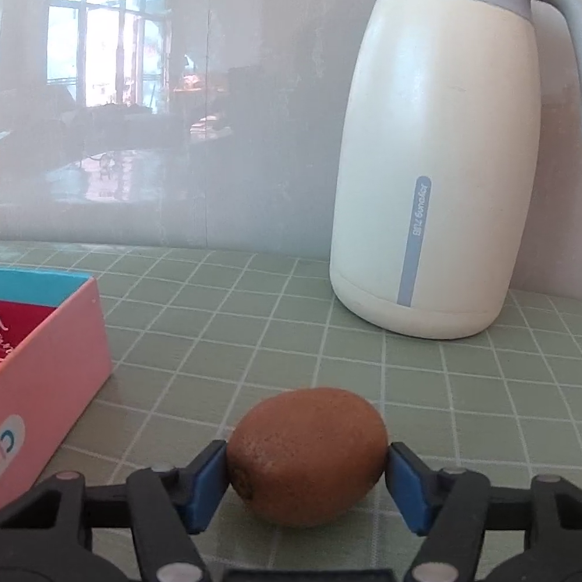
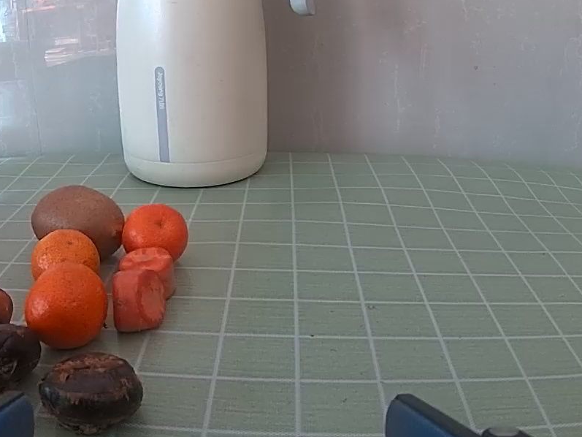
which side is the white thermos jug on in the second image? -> left
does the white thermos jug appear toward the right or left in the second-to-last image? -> right
